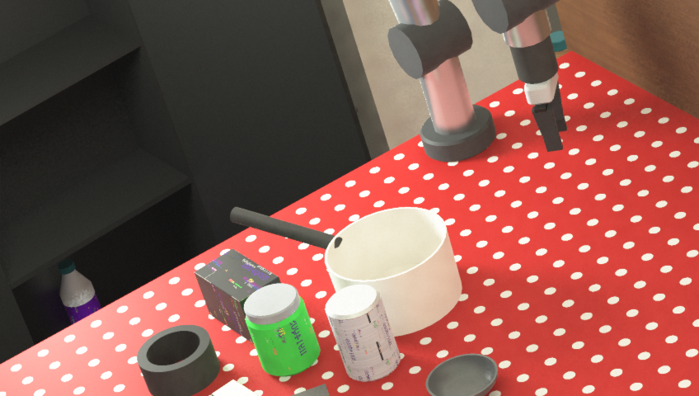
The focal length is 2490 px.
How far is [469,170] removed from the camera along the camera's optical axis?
11.926 ft

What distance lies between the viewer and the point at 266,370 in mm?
3330

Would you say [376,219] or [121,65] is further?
[121,65]

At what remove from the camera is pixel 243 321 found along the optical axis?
3397 mm

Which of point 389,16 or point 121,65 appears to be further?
point 121,65

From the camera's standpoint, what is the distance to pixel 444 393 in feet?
10.462

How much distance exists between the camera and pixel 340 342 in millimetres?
3239

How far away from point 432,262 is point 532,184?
12.46 inches

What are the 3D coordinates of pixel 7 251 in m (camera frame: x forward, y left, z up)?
(4.541, 0.622, -0.097)

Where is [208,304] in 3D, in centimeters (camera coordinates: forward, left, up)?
(348.3, 19.6, -14.9)

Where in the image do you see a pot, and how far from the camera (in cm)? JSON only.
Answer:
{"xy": [384, 256], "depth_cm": 345.6}

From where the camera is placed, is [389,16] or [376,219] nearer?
[376,219]

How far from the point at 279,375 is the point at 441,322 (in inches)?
8.99

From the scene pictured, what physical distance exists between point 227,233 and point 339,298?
55.22 inches

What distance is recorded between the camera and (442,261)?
10.879 feet

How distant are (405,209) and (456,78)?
11.55 inches

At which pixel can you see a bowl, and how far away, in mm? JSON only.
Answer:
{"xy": [462, 376], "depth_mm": 3208}

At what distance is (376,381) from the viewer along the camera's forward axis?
128.33 inches

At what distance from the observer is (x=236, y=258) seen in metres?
3.462
